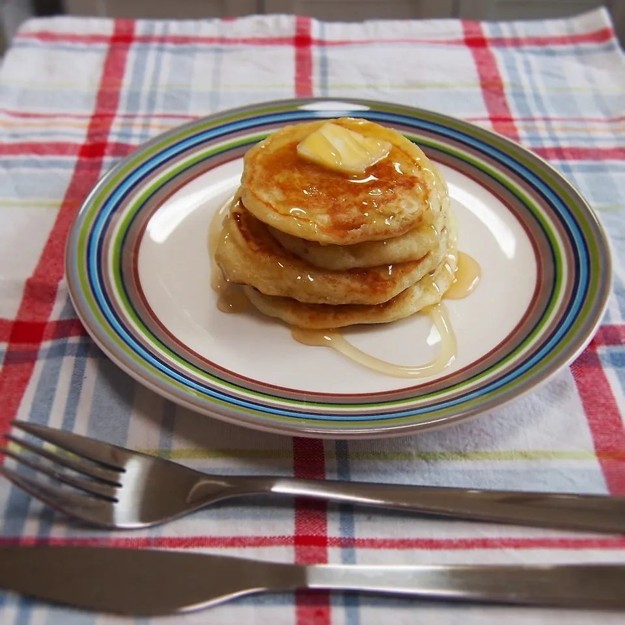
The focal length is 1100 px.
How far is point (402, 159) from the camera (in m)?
0.437
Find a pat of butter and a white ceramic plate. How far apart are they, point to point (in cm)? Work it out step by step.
Pat of butter: at (342, 149), depth ≈ 43.0 cm
White ceramic plate: at (262, 354), depth ≈ 41.7 cm
Offset across the image ≈ 8.6 cm
Depth offset = 43.0 − 41.7 = 1.3 cm
Total distance = √(offset across the image² + depth offset²) = √(8.6² + 1.3²) = 8.7 cm
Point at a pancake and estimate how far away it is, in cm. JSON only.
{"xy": [305, 278], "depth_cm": 42.0}
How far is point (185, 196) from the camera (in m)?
0.486
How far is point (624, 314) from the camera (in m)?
0.452
